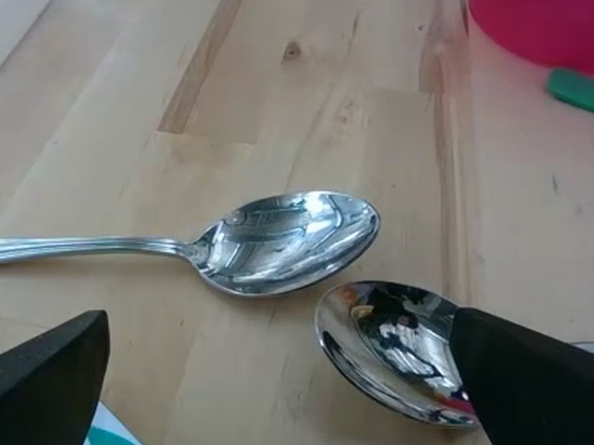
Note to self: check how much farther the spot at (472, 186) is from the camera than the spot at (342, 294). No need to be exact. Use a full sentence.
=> The extra depth of the spot at (472, 186) over the spot at (342, 294) is 5cm.
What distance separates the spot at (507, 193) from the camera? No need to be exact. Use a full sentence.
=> The distance between the camera and the spot at (507, 193) comes out to 19cm.
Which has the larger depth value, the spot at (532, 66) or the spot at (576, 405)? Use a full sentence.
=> Of the two, the spot at (532, 66) and the spot at (576, 405), the farther is the spot at (532, 66).
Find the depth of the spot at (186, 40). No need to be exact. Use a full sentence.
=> Along the camera's viewing axis, the spot at (186, 40) is 25cm out.
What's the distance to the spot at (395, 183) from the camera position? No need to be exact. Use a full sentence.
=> From where the picture was taken, the spot at (395, 183) is about 19cm away.
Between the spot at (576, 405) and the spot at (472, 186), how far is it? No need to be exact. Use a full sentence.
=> The actual distance between the spot at (472, 186) and the spot at (576, 405) is close to 12cm.
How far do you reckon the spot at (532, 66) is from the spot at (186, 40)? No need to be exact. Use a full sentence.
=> The segment joining the spot at (532, 66) and the spot at (186, 40) has a length of 17cm.
